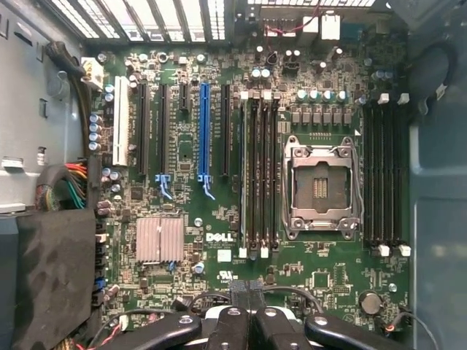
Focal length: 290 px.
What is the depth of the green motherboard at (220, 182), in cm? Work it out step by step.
True span ≈ 26.0 cm
Endpoints: (105, 184), (364, 180)
Span in pixels = √((364 − 105)² + (184 − 180)²) = 259 px
Depth = focal length × true span / span in pixels = 290 × 26.0 / 259 = 29.1 cm
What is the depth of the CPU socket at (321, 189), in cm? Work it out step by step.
True span ≈ 8.4 cm
Endpoints: (321, 146), (322, 231)
Span in pixels = √((322 − 321)² + (231 − 146)²) = 85 px
Depth = focal length × true span / span in pixels = 290 × 8.4 / 85 = 28.7 cm
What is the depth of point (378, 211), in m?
0.284
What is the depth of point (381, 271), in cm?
28.6
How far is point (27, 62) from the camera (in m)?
0.209
